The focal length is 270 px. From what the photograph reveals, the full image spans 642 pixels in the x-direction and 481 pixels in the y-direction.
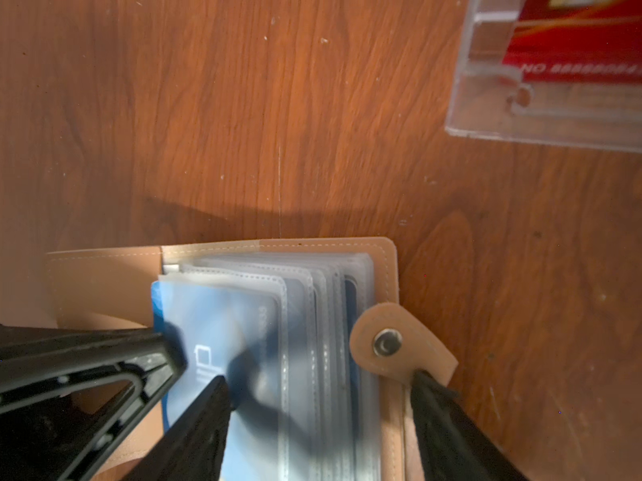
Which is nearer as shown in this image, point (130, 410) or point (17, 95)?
point (130, 410)

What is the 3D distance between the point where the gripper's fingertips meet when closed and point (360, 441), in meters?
0.021

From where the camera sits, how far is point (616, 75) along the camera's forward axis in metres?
0.069

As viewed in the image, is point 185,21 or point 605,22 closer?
point 605,22

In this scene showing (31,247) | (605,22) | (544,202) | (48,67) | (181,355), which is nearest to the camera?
(605,22)

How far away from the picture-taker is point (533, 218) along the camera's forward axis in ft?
0.269

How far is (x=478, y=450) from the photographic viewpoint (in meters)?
0.065

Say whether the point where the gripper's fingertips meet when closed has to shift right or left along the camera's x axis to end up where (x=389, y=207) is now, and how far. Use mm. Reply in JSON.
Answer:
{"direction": "right", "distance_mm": 23}

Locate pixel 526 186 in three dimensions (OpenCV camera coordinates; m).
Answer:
(0.063, -0.015, 0.082)

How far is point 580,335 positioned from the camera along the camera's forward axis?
0.079m

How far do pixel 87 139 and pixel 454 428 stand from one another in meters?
0.224

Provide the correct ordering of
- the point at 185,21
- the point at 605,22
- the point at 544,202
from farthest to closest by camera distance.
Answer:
the point at 185,21, the point at 544,202, the point at 605,22

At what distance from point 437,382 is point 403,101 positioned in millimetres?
90

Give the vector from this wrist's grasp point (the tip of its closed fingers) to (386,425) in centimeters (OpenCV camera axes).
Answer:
(2.3, 1.5, 0.5)

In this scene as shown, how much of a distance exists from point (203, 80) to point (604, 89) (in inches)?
5.82

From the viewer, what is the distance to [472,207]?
88mm

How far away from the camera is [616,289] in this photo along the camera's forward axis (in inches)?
2.97

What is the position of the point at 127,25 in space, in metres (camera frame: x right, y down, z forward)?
(-0.104, -0.109, 0.145)

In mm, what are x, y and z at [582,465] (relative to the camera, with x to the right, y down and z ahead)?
(79, 63, 82)

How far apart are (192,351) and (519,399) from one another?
0.370 feet

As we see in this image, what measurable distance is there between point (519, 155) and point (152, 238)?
16.8cm

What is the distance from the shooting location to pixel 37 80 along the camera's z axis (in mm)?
180

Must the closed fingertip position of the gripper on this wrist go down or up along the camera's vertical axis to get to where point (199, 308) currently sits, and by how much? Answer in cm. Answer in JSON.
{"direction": "up", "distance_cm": 2.7}

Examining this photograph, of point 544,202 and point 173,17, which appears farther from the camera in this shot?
point 173,17

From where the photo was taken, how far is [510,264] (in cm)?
8.5

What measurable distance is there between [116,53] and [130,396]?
165mm

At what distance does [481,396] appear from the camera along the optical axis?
0.297 feet
